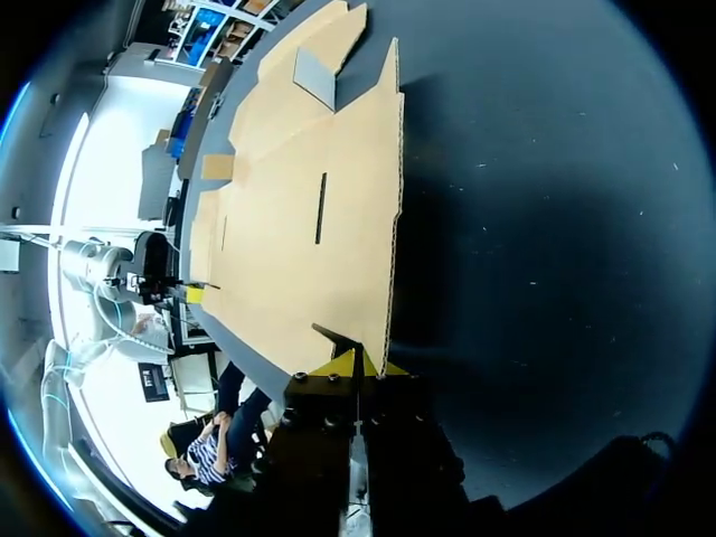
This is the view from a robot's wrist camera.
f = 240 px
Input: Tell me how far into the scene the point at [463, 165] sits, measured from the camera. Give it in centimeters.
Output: Estimated at 8.2 centimeters.
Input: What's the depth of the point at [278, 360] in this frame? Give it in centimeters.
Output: 15.9 centimeters.
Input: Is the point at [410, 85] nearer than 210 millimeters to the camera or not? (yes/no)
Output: yes
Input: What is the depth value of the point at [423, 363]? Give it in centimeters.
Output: Roughly 9.1 centimeters from the viewpoint.
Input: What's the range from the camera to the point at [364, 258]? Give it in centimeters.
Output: About 11.5 centimeters.
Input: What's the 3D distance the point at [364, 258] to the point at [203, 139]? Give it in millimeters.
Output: ~807 millimeters
